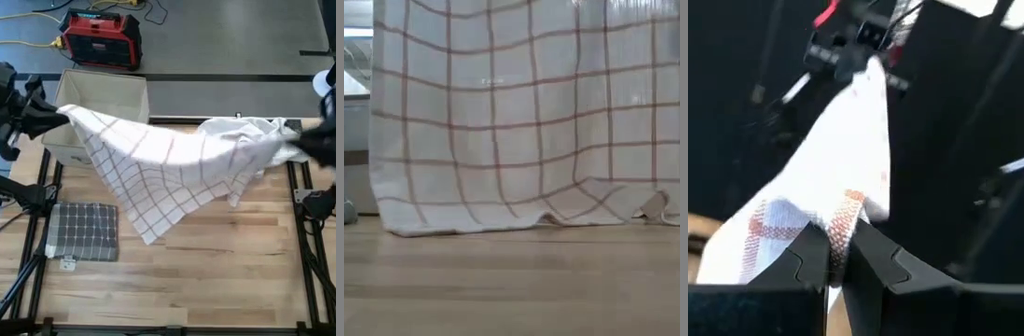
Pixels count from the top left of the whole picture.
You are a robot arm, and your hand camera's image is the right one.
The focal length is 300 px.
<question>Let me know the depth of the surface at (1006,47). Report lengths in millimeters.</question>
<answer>about 1375 millimeters</answer>
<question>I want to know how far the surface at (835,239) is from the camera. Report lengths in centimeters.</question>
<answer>about 8.5 centimeters</answer>
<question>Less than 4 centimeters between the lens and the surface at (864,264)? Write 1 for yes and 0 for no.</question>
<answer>0</answer>
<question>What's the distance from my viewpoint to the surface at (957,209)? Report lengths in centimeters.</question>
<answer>about 160.7 centimeters</answer>
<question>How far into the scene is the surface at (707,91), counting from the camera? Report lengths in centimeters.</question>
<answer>about 130.1 centimeters</answer>
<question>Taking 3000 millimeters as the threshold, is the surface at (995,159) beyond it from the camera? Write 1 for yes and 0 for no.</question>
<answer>0</answer>
